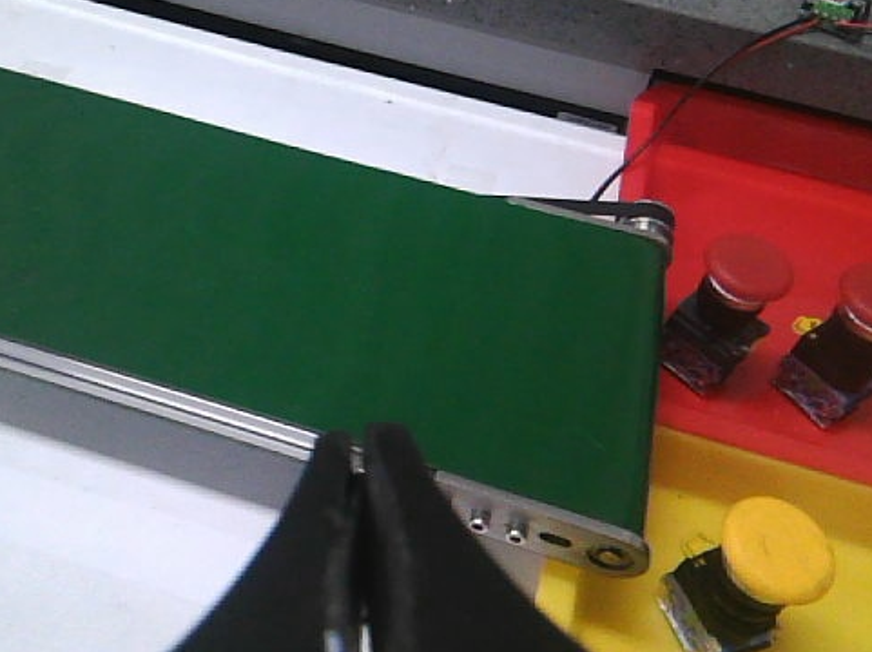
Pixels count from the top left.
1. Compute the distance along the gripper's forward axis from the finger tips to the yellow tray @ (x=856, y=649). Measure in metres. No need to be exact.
0.18 m
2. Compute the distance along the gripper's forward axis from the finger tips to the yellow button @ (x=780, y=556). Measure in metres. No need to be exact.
0.15 m
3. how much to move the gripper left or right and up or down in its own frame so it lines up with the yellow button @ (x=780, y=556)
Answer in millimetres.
139 mm right / 129 mm down
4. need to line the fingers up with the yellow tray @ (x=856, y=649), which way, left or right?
Right
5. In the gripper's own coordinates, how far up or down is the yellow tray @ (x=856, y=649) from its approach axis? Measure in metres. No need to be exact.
0.20 m down
